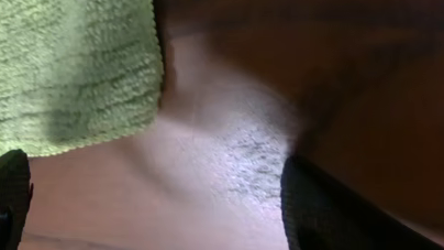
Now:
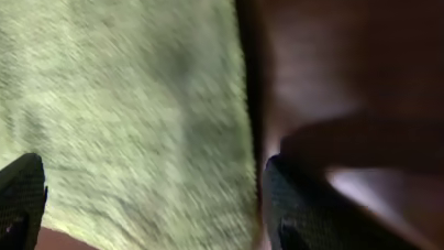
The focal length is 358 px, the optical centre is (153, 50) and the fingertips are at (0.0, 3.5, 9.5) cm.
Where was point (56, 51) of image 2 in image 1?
out of view
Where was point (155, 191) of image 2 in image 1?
[59, 60]
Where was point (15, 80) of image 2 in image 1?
out of view
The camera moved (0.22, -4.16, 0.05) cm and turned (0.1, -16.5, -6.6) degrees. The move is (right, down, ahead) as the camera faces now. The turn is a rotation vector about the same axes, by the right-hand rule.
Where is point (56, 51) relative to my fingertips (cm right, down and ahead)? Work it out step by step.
Same point in image 1: out of view, so can't triangulate
Depth ≈ 14.4 cm
Right of the camera = (x - centre x) · depth / focal length = (56 - 153) · 14.4 / 358 = -3.9 cm
Down from the camera = (y - centre y) · depth / focal length = (51 - 50) · 14.4 / 358 = 0.0 cm
From the fingertips = (right, down, depth) - fingertips = (-3.9, 0.0, 14.4) - (0.0, 3.5, 9.5) = (-3.9, -3.5, 4.9) cm
Is that point where the fingertips would close? no
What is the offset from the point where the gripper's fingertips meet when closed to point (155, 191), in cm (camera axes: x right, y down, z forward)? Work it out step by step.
Same point in image 1: (59, 60)
Lens distortion: small
Corrected for the turn = (59, 60) rotated by (-0.1, 16.5, 6.6) degrees = (163, 56)
Shift in y = 56 - 191 = -135 px
Pixels from centre = 56 - 50 = 6 px
Depth = (focal length · move down - pixels from centre · move ahead) / shift = (358 · (-4.16) - 6 · 0.05) / (-135) = (-1489.28 - 0.3) / (-135) = -1489.58 / (-135) = 11.0 cm
Right of the camera = (x - centre x) · depth / focal length = (155 - 153) · 11.0 / 358 = 0.1 cm
Down from the camera = (y - centre y) · depth / focal length = (191 - 50) · 11.0 / 358 = 4.3 cm
From the fingertips = (right, down, depth) - fingertips = (0.1, 4.3, 11.0) - (0.0, 3.5, 9.5) = (0.1, 0.8, 1.5) cm
Is that point where the fingertips would close? maybe
